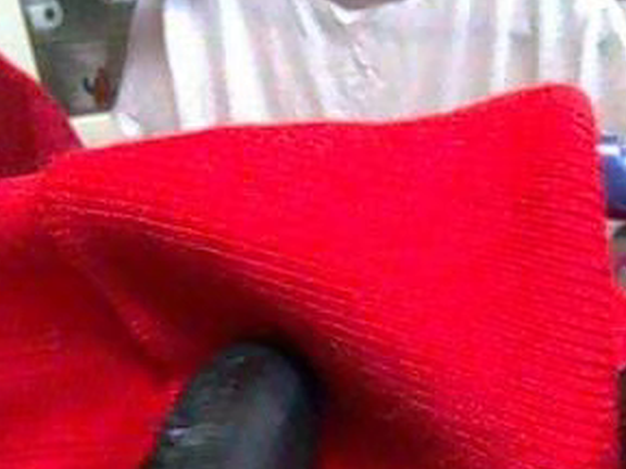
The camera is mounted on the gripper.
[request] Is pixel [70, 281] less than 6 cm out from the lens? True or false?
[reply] False
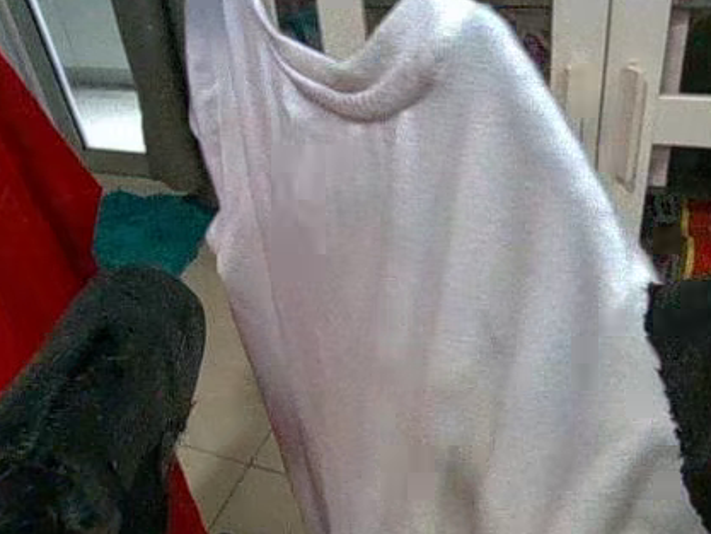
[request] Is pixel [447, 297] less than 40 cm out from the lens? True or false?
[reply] True
